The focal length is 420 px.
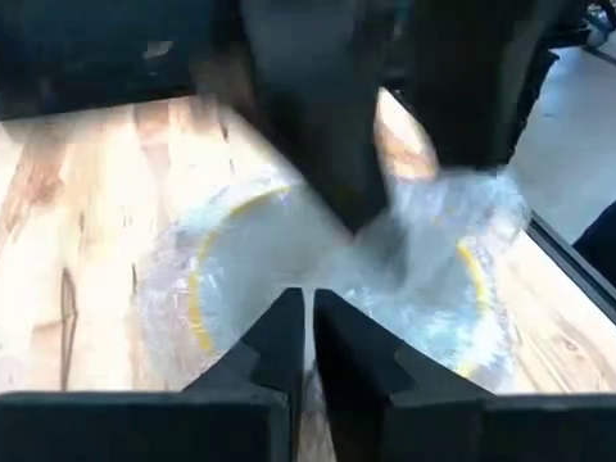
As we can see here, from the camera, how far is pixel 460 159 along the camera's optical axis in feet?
0.446

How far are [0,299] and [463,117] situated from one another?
26.5cm

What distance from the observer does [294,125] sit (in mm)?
97

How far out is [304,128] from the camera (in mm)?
98

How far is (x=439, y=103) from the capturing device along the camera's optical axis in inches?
5.21

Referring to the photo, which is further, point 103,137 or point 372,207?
point 103,137

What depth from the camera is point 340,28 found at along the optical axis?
88mm

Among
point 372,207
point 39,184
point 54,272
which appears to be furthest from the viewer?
point 39,184

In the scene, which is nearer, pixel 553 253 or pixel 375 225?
pixel 375 225

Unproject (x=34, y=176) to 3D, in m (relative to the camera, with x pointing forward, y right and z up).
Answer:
(0.323, -0.225, 0.045)

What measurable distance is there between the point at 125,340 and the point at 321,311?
6.54 inches

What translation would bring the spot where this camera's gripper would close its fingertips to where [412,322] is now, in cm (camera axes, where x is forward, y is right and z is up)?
(0.6, 2.7, -0.5)

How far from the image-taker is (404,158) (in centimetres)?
35.3

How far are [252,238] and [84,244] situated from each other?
0.189 m

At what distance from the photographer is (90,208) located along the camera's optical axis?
29.5 centimetres

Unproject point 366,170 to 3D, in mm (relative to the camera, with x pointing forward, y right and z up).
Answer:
(107, 14, 15)

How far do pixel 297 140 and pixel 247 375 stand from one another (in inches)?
2.31

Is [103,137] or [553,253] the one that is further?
[103,137]

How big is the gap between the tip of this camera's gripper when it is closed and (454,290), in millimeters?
43

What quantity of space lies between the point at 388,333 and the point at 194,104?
0.389 meters

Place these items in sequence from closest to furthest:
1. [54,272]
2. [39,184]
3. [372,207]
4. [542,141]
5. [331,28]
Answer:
[331,28], [372,207], [54,272], [39,184], [542,141]

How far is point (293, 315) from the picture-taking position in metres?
0.087

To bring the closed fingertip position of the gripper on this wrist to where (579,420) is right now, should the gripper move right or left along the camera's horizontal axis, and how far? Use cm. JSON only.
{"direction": "right", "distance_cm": 2.2}

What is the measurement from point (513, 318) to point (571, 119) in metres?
1.829

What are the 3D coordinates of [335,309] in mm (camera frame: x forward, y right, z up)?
(91, 6, -17)

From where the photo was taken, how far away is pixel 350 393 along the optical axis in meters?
0.073

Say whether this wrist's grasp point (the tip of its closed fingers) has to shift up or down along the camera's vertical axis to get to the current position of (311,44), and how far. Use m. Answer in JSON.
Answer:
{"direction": "up", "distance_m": 0.060}
